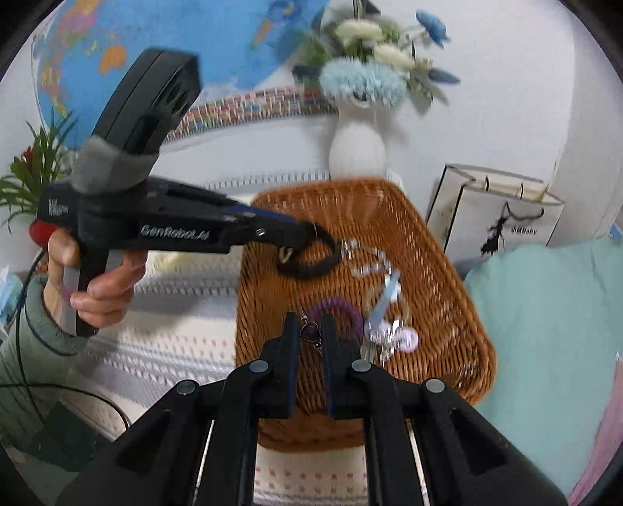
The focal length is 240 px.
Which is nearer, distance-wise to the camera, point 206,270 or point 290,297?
point 290,297

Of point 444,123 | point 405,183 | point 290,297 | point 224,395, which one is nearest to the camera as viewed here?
point 224,395

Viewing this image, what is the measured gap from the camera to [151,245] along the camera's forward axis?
9.1 cm

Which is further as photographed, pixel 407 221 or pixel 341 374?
pixel 407 221

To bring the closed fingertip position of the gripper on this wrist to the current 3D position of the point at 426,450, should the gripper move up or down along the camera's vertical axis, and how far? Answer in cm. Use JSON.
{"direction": "down", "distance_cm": 2.2}

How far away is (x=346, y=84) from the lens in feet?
0.73

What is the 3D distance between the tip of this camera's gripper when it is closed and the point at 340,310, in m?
0.10

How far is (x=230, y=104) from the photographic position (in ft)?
1.14

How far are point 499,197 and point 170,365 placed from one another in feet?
1.83

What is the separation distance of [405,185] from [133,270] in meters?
0.48

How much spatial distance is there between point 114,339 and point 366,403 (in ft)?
1.13

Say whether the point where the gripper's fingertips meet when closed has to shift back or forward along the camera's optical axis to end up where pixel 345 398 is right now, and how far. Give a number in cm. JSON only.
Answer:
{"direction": "back", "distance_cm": 6.0}

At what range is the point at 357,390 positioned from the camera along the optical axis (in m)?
0.07

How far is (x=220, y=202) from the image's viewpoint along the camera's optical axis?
0.573 ft

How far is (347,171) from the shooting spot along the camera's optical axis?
32.8 cm

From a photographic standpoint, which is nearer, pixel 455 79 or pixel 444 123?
pixel 455 79

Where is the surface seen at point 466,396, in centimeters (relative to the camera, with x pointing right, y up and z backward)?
(10.4, -9.1, -11.5)

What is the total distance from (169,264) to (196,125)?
270 millimetres

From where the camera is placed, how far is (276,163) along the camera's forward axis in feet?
1.44

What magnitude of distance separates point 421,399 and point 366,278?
7.42 inches

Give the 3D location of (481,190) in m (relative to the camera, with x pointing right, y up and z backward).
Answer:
(0.293, 0.118, -0.322)

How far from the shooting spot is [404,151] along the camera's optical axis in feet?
1.31

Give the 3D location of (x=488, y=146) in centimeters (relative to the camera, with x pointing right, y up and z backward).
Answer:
(36.4, 23.3, -35.0)

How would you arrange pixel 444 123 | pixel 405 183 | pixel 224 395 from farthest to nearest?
pixel 405 183, pixel 444 123, pixel 224 395

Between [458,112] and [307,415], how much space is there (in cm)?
51.0

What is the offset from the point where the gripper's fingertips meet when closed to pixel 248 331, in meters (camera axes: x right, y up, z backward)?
(-0.049, -0.019, -0.048)

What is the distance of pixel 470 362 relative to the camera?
144 mm
